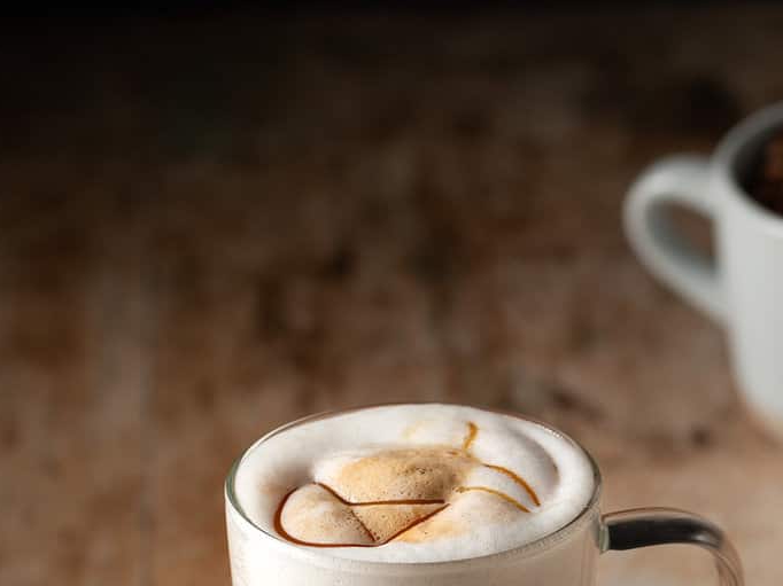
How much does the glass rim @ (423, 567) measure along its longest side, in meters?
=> About 0.080 m.
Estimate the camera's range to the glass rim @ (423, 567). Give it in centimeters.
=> Maybe 59.0 cm.
